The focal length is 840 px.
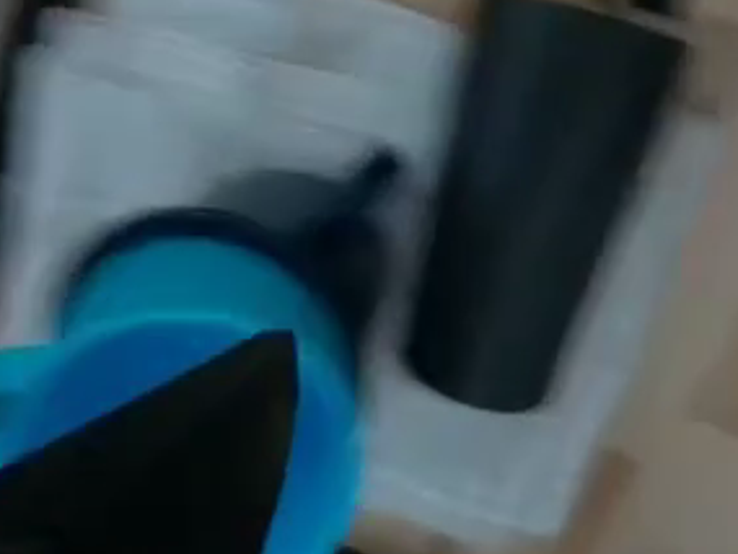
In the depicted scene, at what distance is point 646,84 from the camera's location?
24.8 cm

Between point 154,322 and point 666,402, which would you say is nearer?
point 154,322

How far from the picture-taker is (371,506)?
385mm

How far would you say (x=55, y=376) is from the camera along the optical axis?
0.219 m

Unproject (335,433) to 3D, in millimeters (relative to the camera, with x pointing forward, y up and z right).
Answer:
(223, -40, -8)

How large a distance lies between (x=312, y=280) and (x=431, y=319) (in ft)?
0.153

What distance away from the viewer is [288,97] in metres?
0.327

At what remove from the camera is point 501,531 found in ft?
1.270

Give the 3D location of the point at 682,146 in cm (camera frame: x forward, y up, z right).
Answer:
(31.2, 5.1, 12.2)

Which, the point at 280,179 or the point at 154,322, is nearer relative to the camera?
the point at 154,322

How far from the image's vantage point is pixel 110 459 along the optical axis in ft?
0.244

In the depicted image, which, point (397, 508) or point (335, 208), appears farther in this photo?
point (397, 508)

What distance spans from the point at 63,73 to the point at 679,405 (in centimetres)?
28.5

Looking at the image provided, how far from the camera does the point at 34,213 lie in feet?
1.175

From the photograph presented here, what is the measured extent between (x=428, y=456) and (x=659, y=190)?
150 millimetres

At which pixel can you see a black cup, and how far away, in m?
[521, 205], 0.263 m

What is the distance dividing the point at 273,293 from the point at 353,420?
0.042 m

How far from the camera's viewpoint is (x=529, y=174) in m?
0.258
